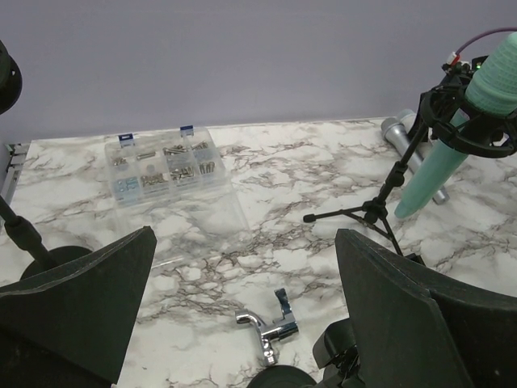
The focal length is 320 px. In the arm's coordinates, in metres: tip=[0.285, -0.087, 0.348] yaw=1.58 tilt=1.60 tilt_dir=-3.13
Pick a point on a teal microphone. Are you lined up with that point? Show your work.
Teal microphone: at (490, 90)
Going straight down, the gripper lands at: (228, 387)
Gap right in the picture ~ 0.197 m
Gap up in the picture ~ 0.152 m
Picture right, in the arm's axes = (cos(yaw), sin(yaw)) = (cos(1.58), sin(1.58)) = (-0.009, 1.000)
Picture up, in the arm's axes = (-sin(yaw), cos(yaw)) = (-1.000, -0.009)
Move = gap right * picture right + gap up * picture up = 0.197 * (-0.009, 1.000) + 0.152 * (-1.000, -0.009) = (-0.154, 0.196) m
New position = tip + move = (0.285, -0.087) + (-0.154, 0.196) = (0.131, 0.109) m
Length of the move = sqrt((-0.154)**2 + 0.196**2) = 0.249 m
Lined up (within 0.02 m)? 0.249 >= 0.02, so no
